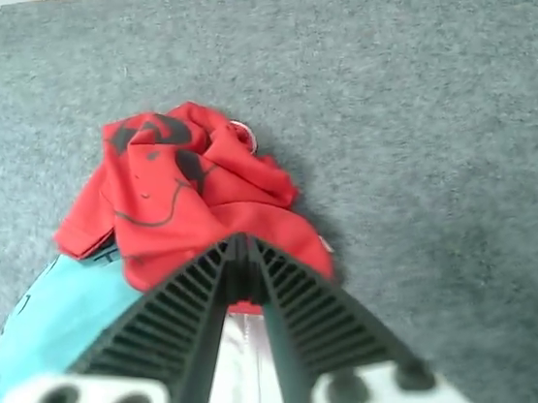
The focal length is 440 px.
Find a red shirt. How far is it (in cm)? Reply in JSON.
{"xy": [179, 184], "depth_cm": 25.4}
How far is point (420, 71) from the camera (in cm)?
37.2
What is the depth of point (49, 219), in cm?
37.6
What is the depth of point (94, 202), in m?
0.335
